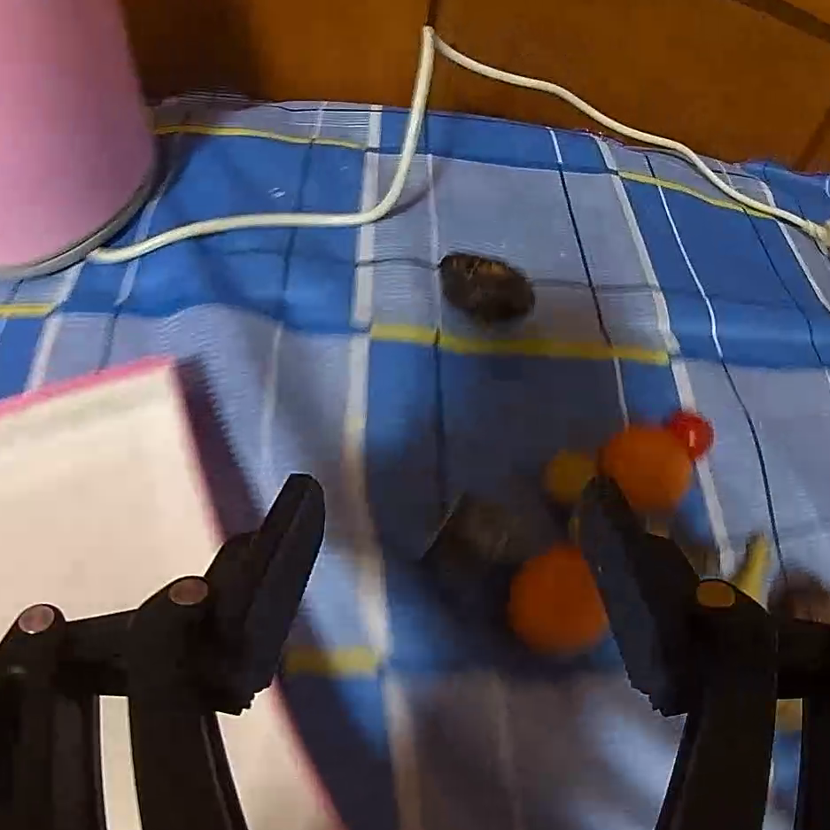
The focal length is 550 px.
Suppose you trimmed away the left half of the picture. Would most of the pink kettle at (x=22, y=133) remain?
No
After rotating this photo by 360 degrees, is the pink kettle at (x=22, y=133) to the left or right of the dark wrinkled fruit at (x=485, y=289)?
Left
